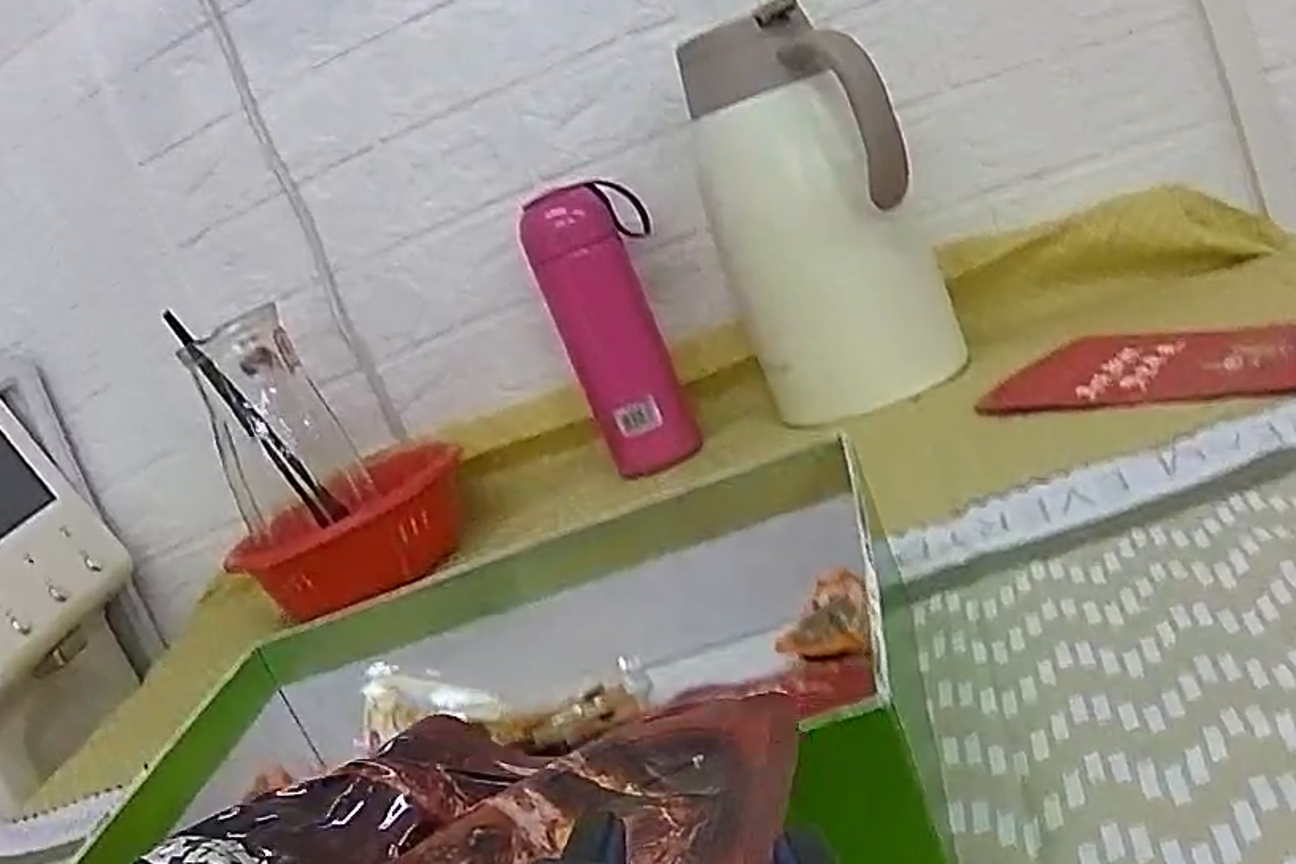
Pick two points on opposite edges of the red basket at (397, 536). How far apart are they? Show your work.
True size ≈ 14.6 cm
Edges: (270, 594), (455, 483)
Size in the image = √((455 - 270)² + (594 - 483)²) = 216 px
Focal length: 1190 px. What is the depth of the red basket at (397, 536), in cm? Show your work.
Depth = focal length · true size / size in the image = 1190 · 14.6 / 216 = 80.4 cm
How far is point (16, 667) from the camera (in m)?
0.764
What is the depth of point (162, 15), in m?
0.782
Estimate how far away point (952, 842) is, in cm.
29.7
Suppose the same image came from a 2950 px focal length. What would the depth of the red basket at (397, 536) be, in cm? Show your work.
Depth = focal length · true size / size in the image = 2950 · 14.6 / 216 = 199.4 cm
